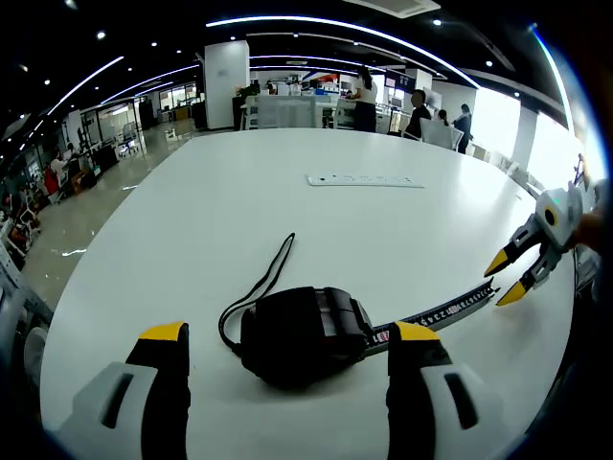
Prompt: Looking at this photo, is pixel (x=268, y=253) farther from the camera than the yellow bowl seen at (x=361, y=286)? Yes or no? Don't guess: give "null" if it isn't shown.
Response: null

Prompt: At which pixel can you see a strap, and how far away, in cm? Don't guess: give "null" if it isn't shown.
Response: (x=268, y=278), 21.6 centimetres

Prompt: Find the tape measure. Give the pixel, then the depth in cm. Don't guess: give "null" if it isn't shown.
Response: (x=306, y=331), 9.3 centimetres

